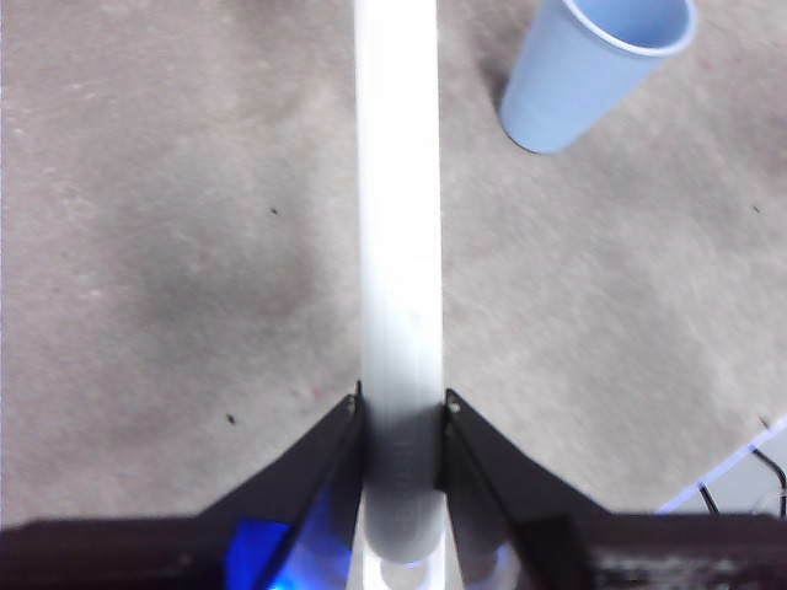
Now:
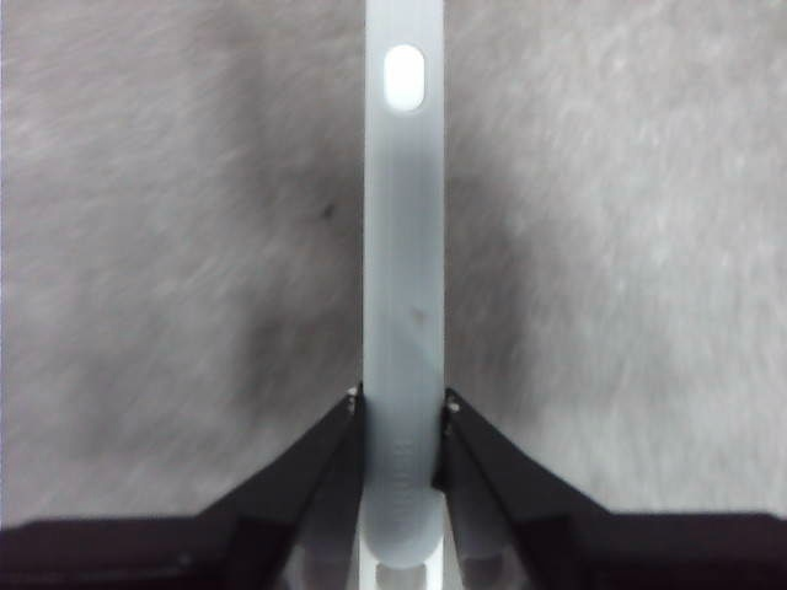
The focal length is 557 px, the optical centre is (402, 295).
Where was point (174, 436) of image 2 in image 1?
[218, 348]
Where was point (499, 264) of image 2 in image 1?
hidden
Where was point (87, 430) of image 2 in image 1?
[165, 357]
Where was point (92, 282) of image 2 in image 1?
[139, 277]
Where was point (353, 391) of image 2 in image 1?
on the gripper
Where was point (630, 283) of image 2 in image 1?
[444, 211]
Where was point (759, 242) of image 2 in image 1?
[503, 176]
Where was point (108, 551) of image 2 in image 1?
on the gripper
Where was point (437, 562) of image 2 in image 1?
moved
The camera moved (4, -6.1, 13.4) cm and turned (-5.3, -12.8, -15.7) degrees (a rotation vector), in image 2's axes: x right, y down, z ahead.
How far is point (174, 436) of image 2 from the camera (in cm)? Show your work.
Match in image 1: (218, 348)
Lens distortion: small
With the camera's turn undone = (218, 348) rotated by (5.3, 12.8, 15.7) degrees = (347, 263)
Shift in x = 347 - 174 = 173 px
Pixels from centre = 347 - 402 = -55 px
Depth = (focal length * move right - pixels from centre * move ahead) / shift = (557 * 4 - (-55) * 13.4) / 173 = (2228 - (-737)) / 173 = 2965 / 173 = 17.1 cm
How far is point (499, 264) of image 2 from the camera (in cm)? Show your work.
Match in image 1: hidden, so can't triangulate
Estimated depth ≈ 19.4 cm
